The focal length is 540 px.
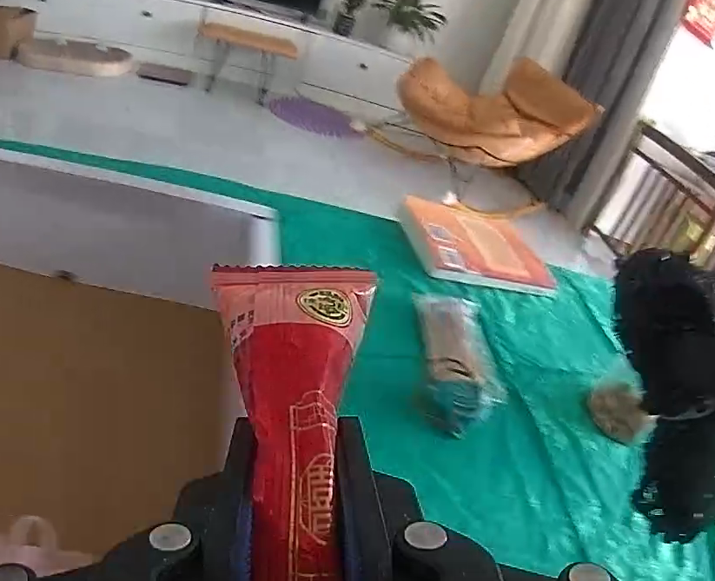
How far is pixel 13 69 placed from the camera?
1.96 meters

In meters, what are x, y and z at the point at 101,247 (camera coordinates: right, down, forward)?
(-0.197, -0.034, 0.380)

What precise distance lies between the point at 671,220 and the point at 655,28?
0.98 metres

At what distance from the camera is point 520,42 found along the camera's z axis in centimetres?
264.3

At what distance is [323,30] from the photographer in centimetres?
262.2

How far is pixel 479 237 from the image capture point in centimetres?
72.5

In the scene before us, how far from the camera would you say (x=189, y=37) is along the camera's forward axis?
7.981 ft

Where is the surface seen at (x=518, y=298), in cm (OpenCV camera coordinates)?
(21.2, 1.0, 68.3)

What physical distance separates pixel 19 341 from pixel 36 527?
15.1 centimetres

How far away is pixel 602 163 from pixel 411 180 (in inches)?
43.47

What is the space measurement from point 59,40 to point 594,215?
296.2 cm

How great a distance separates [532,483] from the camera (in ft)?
1.40

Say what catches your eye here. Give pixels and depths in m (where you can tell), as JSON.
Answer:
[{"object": "long red snack packet", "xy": [301, 370], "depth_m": 0.114}, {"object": "white box", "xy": [88, 201], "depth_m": 0.360}, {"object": "black lace", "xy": [678, 361]}]

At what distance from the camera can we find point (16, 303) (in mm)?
357

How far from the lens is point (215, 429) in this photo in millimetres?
352

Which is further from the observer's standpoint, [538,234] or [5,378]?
[538,234]

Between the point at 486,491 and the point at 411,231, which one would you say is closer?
the point at 486,491

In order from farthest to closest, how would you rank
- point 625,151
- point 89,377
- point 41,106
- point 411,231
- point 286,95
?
1. point 286,95
2. point 625,151
3. point 41,106
4. point 411,231
5. point 89,377
